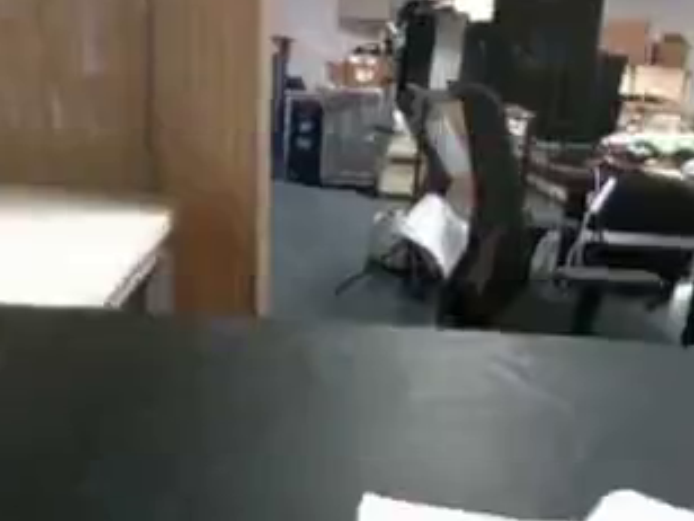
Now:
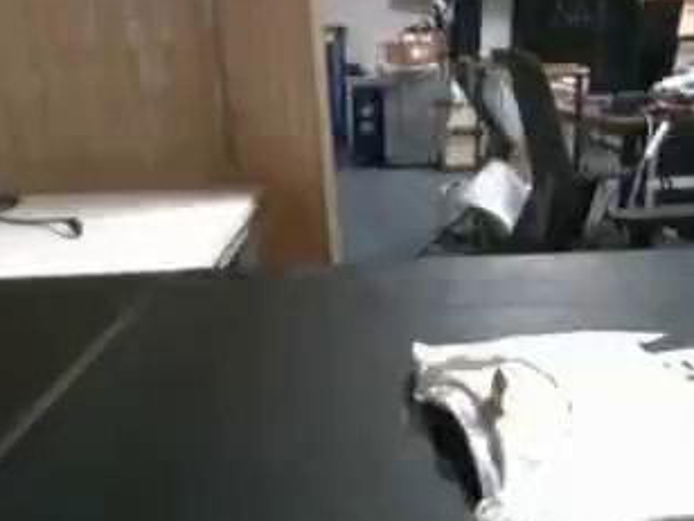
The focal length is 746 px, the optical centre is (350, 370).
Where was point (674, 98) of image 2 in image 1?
[623, 155]
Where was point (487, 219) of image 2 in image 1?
[421, 255]
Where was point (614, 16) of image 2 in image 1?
[571, 65]
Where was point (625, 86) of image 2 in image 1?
[574, 137]
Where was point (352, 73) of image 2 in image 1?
[293, 86]
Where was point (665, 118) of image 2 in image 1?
[612, 174]
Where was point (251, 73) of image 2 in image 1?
[183, 69]
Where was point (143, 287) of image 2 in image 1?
[1, 329]
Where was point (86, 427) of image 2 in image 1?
out of view
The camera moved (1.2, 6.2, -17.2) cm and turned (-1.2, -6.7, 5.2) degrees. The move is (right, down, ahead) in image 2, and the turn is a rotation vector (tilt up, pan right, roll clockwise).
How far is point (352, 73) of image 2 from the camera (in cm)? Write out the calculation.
In image 1: (293, 86)
Lens distortion: small
Without the rotation = (293, 86) rotated by (1.2, 6.7, -5.2) degrees = (354, 72)
Parallax in x = 354 − 352 = 2 px, too small to triangulate
Depth by eye ≈ 652.9 cm
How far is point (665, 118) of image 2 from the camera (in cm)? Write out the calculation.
In image 1: (612, 174)
Lens distortion: small
Without the rotation = (612, 174) rotated by (1.2, 6.7, -5.2) degrees = (695, 119)
Parallax in x = 695 − 665 = 30 px
Pixels from centre = 695 − 350 = 345 px
Depth = (focal length × move right − pixels from centre × move ahead) ÷ parallax = (746 × 1.2 − 345 × (-17.2)) ÷ 30 = (895.2 − (-5934)) ÷ 30 = 6829.2 ÷ 30 = 227.6 cm
